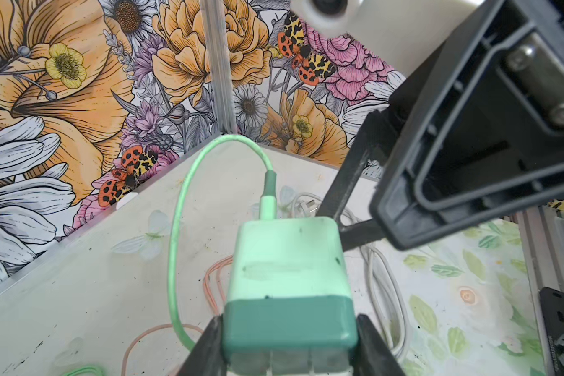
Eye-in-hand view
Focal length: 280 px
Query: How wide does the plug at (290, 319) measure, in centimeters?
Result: about 3.9 cm
